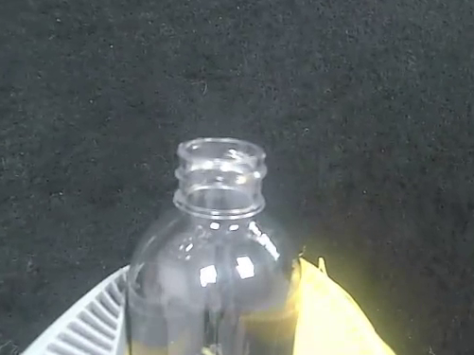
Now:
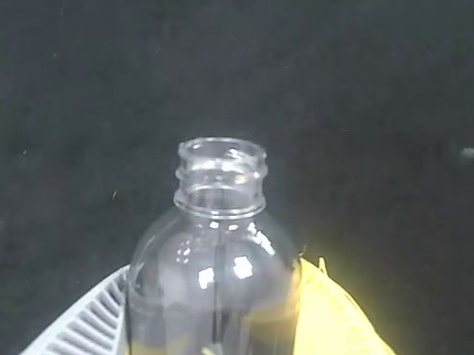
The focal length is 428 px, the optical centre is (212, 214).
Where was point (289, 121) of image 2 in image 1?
[331, 166]
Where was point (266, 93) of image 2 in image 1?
[309, 136]
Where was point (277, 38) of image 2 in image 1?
[324, 81]
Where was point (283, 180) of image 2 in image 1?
[322, 227]
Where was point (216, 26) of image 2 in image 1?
[263, 64]
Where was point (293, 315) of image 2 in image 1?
moved
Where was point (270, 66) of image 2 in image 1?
[315, 109]
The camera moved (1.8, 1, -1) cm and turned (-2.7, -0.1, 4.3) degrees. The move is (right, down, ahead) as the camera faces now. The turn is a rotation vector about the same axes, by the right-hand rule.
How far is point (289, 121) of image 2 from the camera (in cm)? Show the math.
Match in image 1: (331, 166)
Lens distortion: small
Without the rotation = (331, 166) rotated by (2.7, 0.1, -4.3) degrees = (328, 137)
Disparity in x = 328 - 289 = 39 px
Pixels from centre = 328 - 212 = 116 px
Depth = (focal length × move right - pixels from centre × move ahead) / disparity = (428 × 1.8 - 116 × (-1)) / 39 = (770.4 - (-116)) / 39 = 886.4 / 39 = 22.7 cm
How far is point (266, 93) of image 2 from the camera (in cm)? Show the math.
Match in image 1: (309, 136)
Lens distortion: small
Without the rotation = (309, 136) rotated by (2.7, 0.1, -4.3) degrees = (304, 108)
Disparity in x = 304 - 266 = 38 px
Pixels from centre = 304 - 212 = 92 px
Depth = (focal length × move right - pixels from centre × move ahead) / disparity = (428 × 1.8 - 92 × (-1)) / 38 = (770.4 - (-92)) / 38 = 862.4 / 38 = 22.7 cm
